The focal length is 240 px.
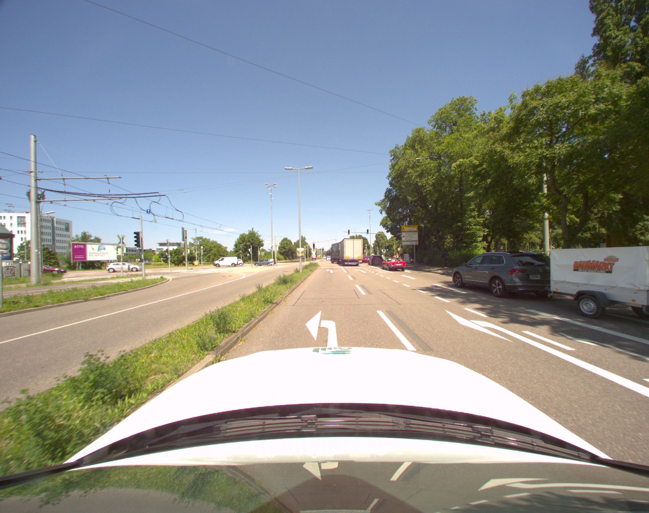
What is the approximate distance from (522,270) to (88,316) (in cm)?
1333

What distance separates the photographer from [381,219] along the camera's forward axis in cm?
3876

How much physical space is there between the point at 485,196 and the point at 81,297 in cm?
2272

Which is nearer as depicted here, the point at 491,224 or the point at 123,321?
the point at 123,321

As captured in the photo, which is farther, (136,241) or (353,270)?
(353,270)

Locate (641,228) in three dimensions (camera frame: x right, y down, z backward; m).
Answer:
(28.29, -2.41, -22.02)

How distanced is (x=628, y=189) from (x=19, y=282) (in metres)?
40.3

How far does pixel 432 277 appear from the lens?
1663cm

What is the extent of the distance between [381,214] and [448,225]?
335 inches

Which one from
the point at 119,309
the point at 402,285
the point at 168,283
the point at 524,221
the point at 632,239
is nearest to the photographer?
the point at 119,309

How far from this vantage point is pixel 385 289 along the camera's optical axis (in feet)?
36.0

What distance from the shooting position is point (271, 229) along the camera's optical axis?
4285 cm

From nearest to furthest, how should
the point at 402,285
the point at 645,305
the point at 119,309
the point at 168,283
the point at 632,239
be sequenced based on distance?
the point at 645,305
the point at 119,309
the point at 402,285
the point at 168,283
the point at 632,239

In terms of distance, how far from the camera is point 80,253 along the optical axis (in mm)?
52637

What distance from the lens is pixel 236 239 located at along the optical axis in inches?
2920

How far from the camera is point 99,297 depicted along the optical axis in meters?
10.9

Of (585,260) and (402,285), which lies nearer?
(585,260)

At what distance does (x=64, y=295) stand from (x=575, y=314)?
17.9 metres

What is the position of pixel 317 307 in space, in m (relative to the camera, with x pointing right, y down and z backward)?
(-0.35, 1.53, -7.23)

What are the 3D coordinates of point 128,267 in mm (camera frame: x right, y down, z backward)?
(-28396, 1794, -34339)

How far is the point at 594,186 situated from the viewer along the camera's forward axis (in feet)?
42.6

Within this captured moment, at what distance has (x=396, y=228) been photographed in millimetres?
41193

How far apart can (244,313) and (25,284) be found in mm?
24122
